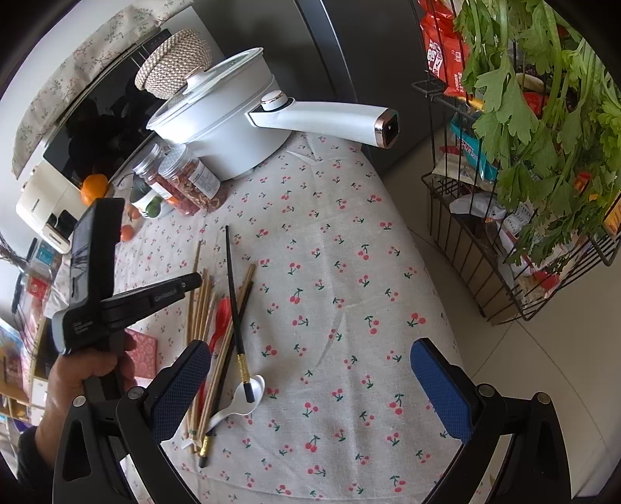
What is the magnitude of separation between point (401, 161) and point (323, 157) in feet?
1.52

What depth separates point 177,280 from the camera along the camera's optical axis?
0.574 feet

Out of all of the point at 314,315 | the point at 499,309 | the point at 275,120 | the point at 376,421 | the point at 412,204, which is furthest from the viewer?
the point at 412,204

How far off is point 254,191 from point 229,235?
3.22 inches

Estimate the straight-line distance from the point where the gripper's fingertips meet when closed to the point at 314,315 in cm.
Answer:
10.9

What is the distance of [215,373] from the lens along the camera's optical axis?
24.2 cm

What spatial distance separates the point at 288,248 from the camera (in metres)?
0.29

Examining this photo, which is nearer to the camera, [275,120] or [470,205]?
[275,120]

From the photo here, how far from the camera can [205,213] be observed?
0.38 meters

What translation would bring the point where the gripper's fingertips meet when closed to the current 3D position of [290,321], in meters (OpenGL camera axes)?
(-0.025, -0.014, -0.116)

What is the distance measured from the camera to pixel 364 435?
0.553 feet

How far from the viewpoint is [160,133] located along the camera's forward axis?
274 millimetres

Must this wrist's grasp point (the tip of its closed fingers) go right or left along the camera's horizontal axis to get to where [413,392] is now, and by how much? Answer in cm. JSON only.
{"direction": "right", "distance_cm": 8.4}

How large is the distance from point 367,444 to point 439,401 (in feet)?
0.43

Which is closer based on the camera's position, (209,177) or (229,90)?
(229,90)

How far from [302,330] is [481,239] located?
11.73 inches

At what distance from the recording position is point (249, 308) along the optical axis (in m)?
0.27

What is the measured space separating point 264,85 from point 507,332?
2.212 ft

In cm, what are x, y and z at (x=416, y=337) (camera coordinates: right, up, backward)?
(9.1, -5.7, -19.1)

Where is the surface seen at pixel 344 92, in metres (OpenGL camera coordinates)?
(0.069, 0.394, -0.411)

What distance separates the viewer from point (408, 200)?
608 millimetres

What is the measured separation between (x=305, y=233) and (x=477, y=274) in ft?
1.02

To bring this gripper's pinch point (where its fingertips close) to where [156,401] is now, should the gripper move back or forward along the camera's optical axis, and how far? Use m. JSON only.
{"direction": "back", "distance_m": 0.068}

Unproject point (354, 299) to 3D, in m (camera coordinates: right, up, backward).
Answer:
(0.041, -0.026, -0.230)

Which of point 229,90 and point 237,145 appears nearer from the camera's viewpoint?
point 229,90

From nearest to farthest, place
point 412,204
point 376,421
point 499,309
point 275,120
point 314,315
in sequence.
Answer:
point 376,421 → point 314,315 → point 275,120 → point 499,309 → point 412,204

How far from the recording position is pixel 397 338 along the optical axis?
0.647ft
